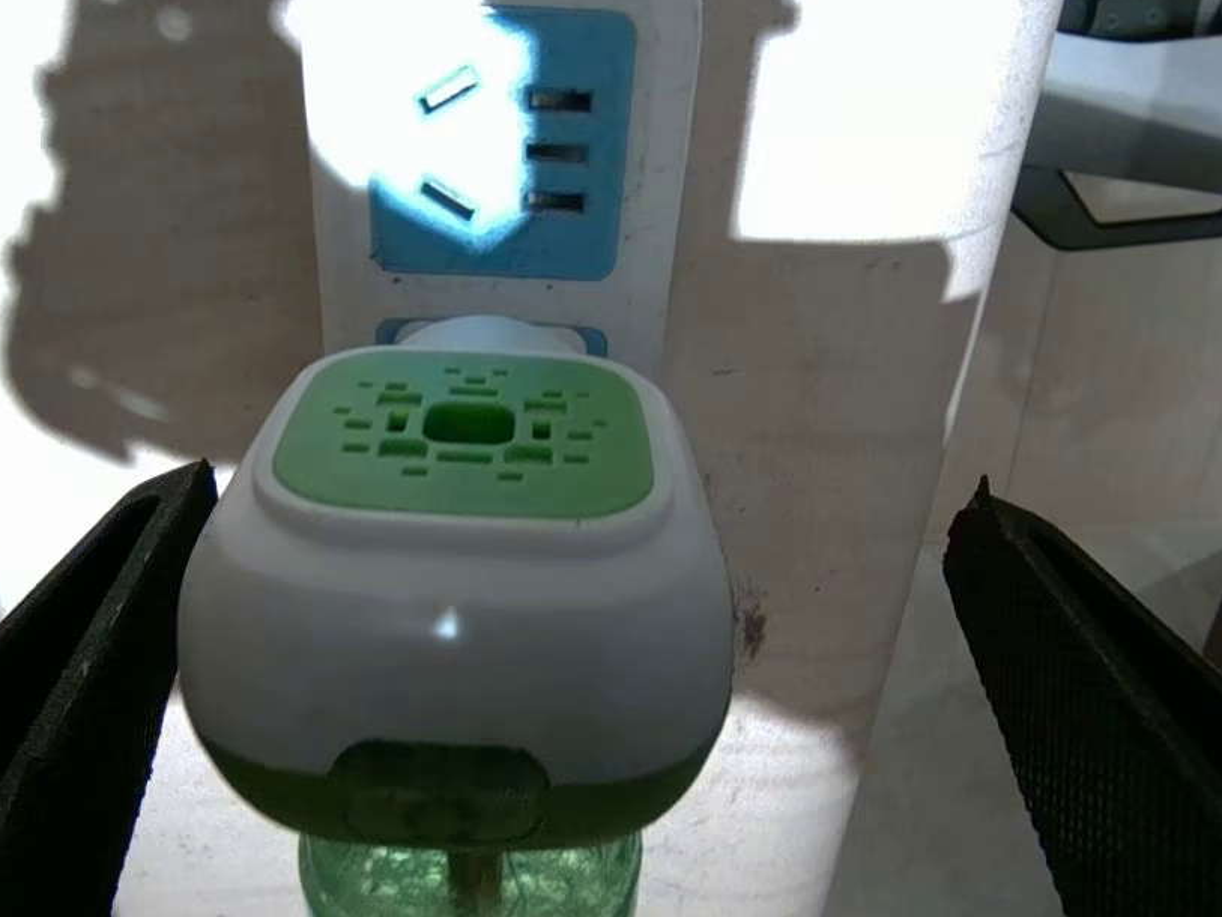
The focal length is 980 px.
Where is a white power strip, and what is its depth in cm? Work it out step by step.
Pixel: (394, 47)
Edge pixels: (313, 183), (681, 183)
Apparent size = 681 − 313 = 368 px
Real size ≈ 5.0 cm
Depth = focal length × real size / apparent size = 980 × 5.0 / 368 = 13.3 cm
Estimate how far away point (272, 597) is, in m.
0.079
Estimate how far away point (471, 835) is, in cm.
8.3
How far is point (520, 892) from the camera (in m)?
0.111
